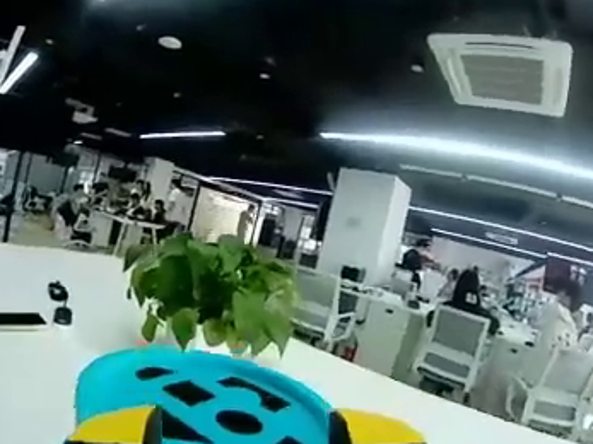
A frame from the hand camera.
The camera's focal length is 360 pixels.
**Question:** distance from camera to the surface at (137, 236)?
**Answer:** 606.4 centimeters.

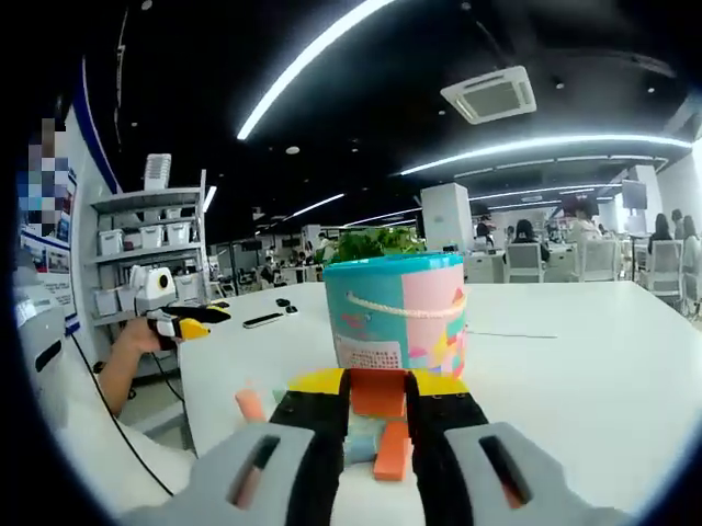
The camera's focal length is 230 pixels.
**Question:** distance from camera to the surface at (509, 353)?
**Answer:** 36.3 centimeters.

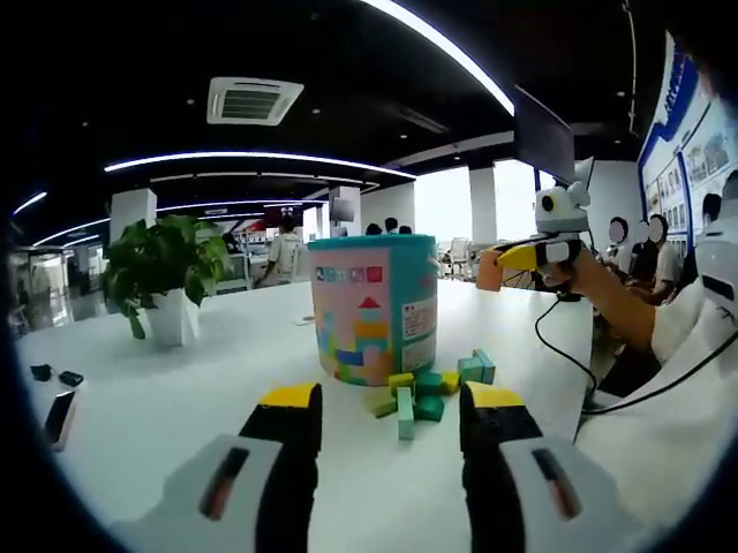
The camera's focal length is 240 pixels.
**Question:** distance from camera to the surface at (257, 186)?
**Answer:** 563.1 centimeters.

